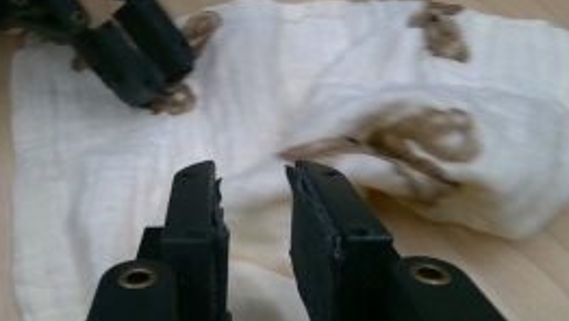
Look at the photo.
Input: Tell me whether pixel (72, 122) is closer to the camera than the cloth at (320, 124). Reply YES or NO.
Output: NO
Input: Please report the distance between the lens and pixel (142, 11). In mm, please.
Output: 196 mm
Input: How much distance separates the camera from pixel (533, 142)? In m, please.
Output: 0.177 m
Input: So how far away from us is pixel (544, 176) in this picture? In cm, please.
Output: 17.4 cm
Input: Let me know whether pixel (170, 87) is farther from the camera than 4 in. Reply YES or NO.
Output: YES
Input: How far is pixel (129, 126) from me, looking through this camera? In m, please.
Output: 0.205 m
